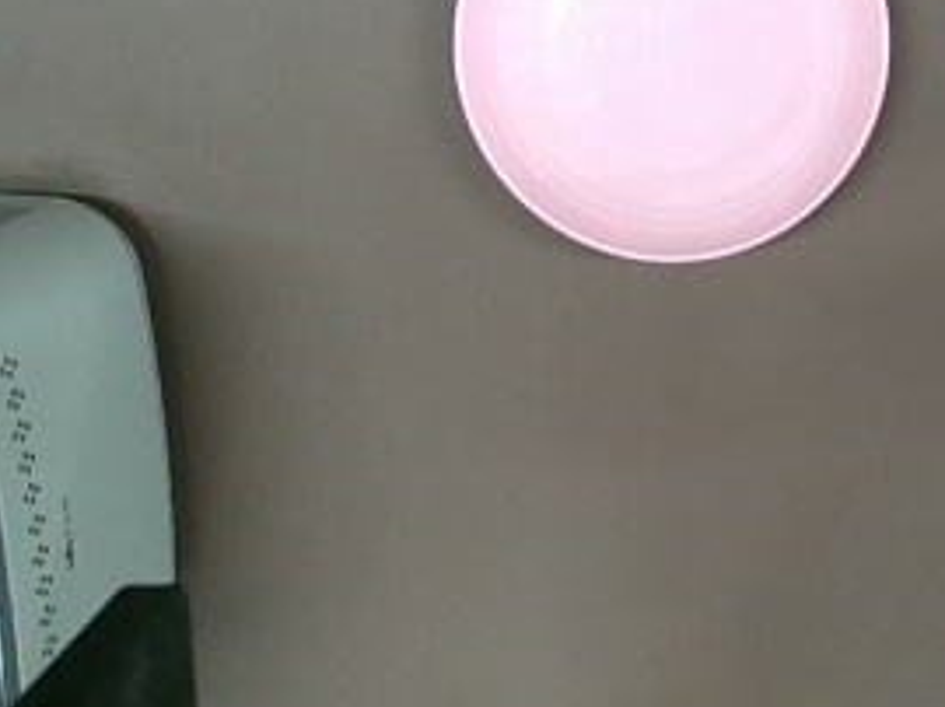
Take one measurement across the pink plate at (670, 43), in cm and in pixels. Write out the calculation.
Physical size: about 20.2 cm
Opposite edges: (453, 45), (890, 45)
Apparent size = 890 - 453 = 437 px
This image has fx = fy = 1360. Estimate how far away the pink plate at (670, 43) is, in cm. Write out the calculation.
Distance from the camera = focal length * physical size / apparent size = 1360 * 20.2 / 437 = 62.9 cm
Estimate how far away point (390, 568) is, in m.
0.698
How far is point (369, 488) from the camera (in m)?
0.691
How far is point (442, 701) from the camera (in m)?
0.709
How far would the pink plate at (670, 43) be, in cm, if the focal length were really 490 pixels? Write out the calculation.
Distance from the camera = focal length * physical size / apparent size = 490 * 20.2 / 437 = 22.6 cm
